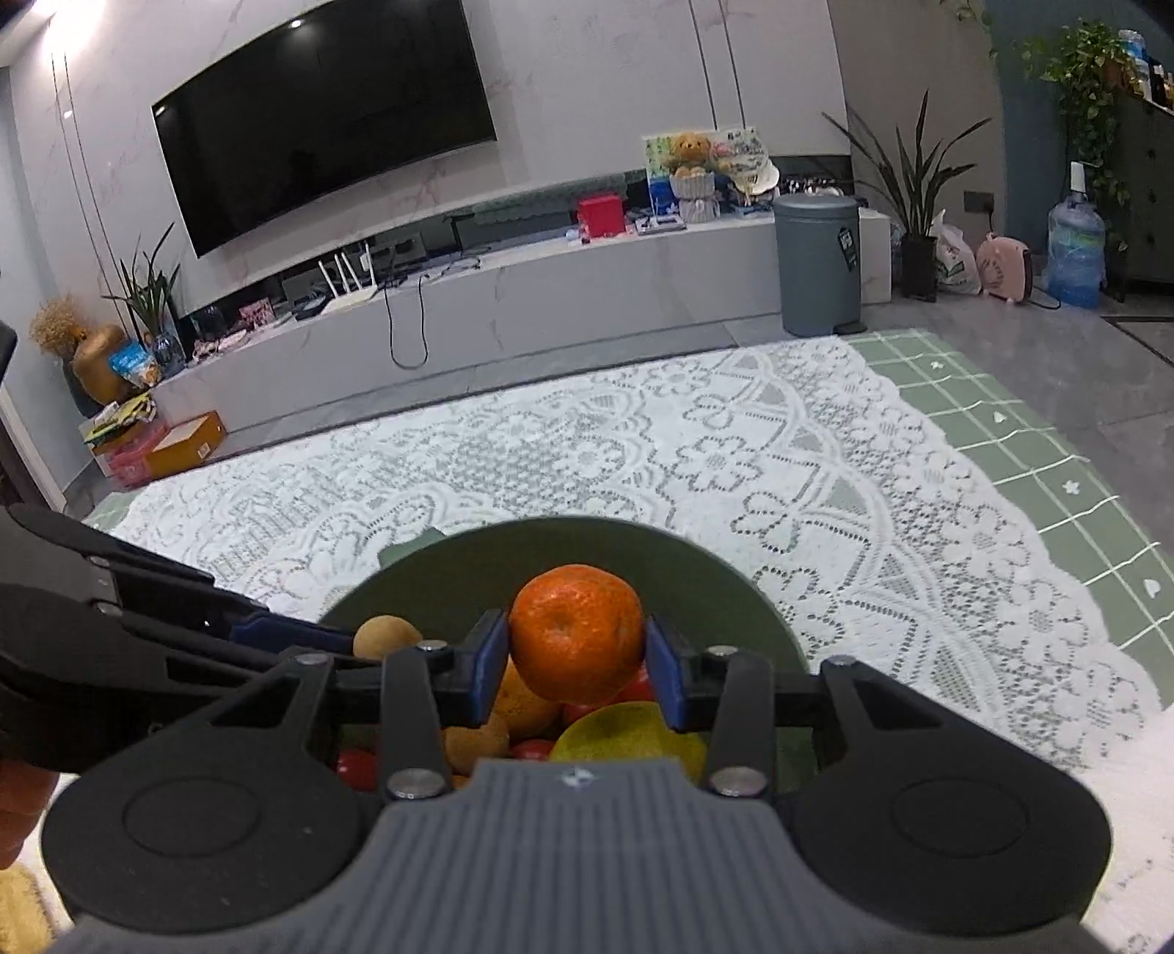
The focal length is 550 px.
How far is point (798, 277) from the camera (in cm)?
136.6
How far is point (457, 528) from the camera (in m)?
0.379
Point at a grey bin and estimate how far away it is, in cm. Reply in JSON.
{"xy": [817, 230], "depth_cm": 123.8}
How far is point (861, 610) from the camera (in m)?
0.252
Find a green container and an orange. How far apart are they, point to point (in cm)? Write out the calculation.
Green container: at (442, 584), depth ~ 23.7 cm
Orange: at (577, 621), depth ~ 13.7 cm
Gap in the image plane ~ 6.1 cm
Depth gap = 23.7 - 13.7 = 10.0 cm
Total distance = sqrt(gap in the image plane**2 + depth gap**2) = sqrt(6.1**2 + 10.0**2) = 11.7 cm
